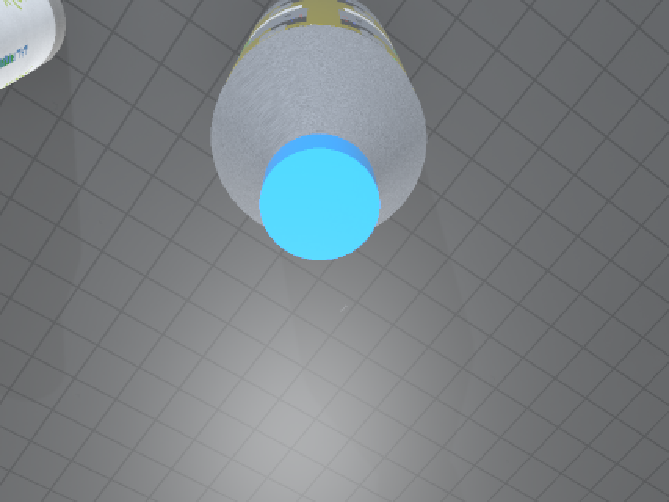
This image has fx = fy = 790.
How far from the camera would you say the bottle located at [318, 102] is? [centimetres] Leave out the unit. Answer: 21.8
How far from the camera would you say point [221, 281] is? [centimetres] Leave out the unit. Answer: 41.1
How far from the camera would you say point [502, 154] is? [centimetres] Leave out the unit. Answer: 38.5
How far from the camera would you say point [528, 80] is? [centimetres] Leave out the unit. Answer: 37.0
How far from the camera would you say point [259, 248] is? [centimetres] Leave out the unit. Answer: 40.3
